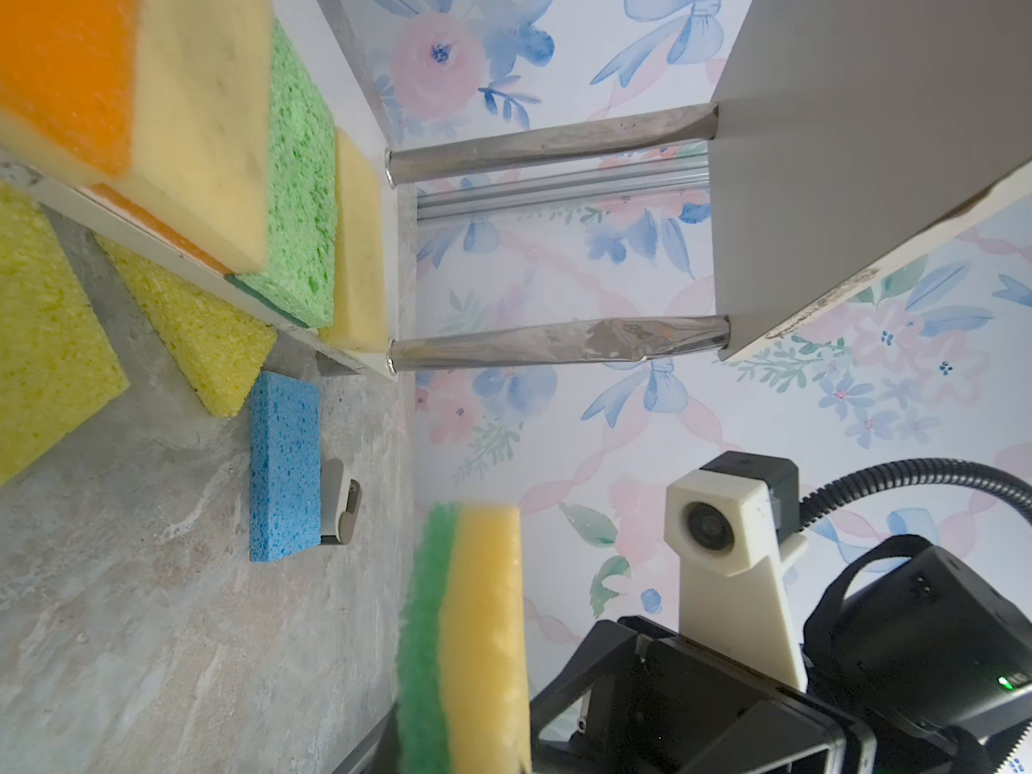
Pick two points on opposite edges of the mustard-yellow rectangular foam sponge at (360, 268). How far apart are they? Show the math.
Real size ≈ 12.5 cm
Edges: (355, 350), (367, 161)
Size in pixels = √((367 − 355)² + (350 − 161)²) = 189 px
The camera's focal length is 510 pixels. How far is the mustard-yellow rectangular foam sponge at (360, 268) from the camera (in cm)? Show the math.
Distance from the camera = focal length × real size ÷ size in pixels = 510 × 12.5 ÷ 189 = 33.7 cm
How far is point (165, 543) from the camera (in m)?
0.267
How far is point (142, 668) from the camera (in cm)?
24.8
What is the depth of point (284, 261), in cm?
22.9
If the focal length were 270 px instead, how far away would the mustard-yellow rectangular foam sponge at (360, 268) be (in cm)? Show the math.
Distance from the camera = focal length × real size ÷ size in pixels = 270 × 12.5 ÷ 189 = 17.9 cm
